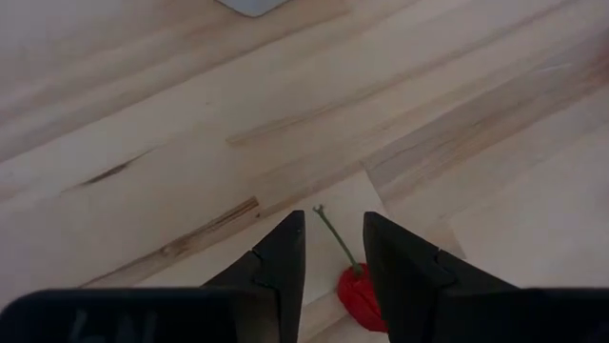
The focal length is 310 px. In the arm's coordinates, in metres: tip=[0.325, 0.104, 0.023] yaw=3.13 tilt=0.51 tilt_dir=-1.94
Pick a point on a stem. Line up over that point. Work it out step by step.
Stem: pixel (332, 237)
Where the gripper would land: (315, 225)
Offset right in the picture ~ 0.008 m
Offset up in the picture ~ -0.006 m
Picture right, in the arm's axes = (cos(yaw), sin(yaw)) = (cos(3.13), sin(3.13)) = (-1.000, 0.012)
Picture up, in the arm's axes = (-sin(yaw), cos(yaw)) = (-0.012, -1.000)
Move = offset right * picture right + offset up * picture up = 0.008 * (-1.000, 0.012) + (-0.006) * (-0.012, -1.000) = (-0.008, 0.006) m
Target = tip + move = (0.325, 0.104) + (-0.008, 0.006) = (0.317, 0.110) m
Distance to move = sqrt((-0.008)**2 + 0.006**2) = 0.010 m
Lined up to begin with (within 0.02 m)? 0.010 < 0.02, so yes
